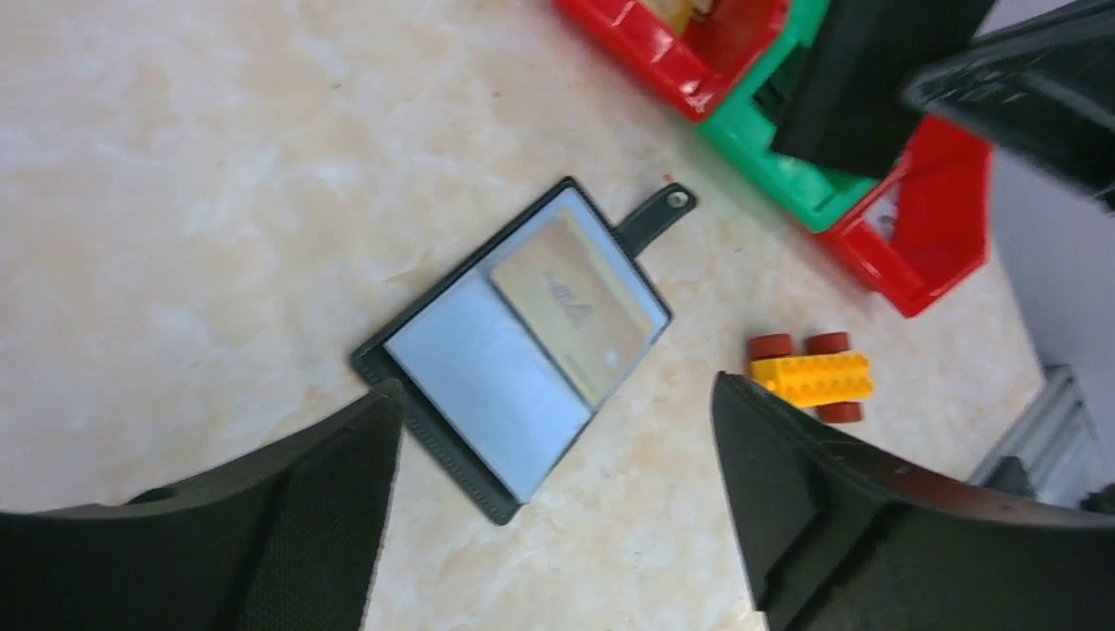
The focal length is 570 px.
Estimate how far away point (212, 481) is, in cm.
8.1
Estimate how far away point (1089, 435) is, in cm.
65.4
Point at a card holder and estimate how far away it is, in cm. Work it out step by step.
Location: (526, 347)
Edges: (485, 244), (618, 387)
Span in pixels = sqrt((618 - 485)^2 + (387 - 244)^2) = 195 px
Real span: about 10.1 cm
Distance from the camera = focal length * real span / span in pixels = 570 * 10.1 / 195 = 29.5 cm
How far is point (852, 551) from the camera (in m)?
0.08
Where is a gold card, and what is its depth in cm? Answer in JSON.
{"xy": [575, 306], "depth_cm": 29.4}
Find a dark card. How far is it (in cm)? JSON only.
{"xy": [868, 79], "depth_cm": 22.2}
